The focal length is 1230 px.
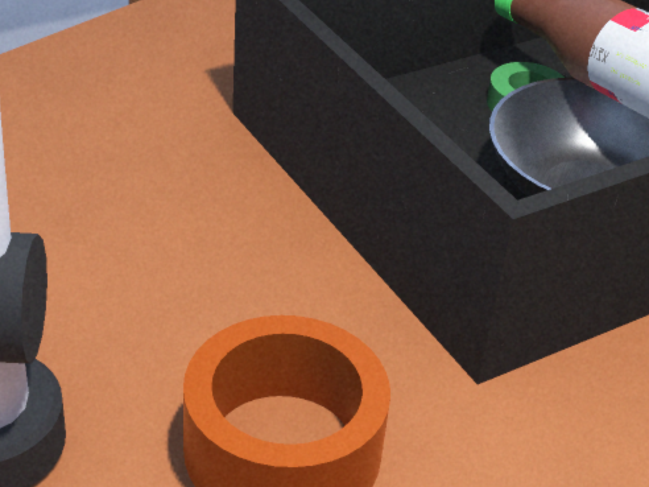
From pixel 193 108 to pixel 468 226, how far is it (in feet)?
0.99

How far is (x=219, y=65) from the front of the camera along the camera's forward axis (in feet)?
3.06

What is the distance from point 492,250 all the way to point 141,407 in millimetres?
206

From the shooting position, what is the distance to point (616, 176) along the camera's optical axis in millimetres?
651

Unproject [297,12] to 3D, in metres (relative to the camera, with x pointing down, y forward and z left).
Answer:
(-0.143, 0.760, 0.017)

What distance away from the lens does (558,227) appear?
25.25 inches

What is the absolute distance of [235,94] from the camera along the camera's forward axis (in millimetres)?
870

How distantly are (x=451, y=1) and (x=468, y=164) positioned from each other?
301 millimetres

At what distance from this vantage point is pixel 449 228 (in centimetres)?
67.2

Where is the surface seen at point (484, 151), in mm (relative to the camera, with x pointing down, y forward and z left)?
(-65, 864, -113)

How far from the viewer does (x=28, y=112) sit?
2.844 feet

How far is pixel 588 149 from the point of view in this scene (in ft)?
2.83

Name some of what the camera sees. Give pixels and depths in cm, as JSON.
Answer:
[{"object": "bottle", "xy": [633, 57], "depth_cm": 78.5}]

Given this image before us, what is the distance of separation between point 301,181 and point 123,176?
0.12 m

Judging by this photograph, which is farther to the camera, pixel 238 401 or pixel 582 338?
pixel 582 338

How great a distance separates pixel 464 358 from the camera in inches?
27.41
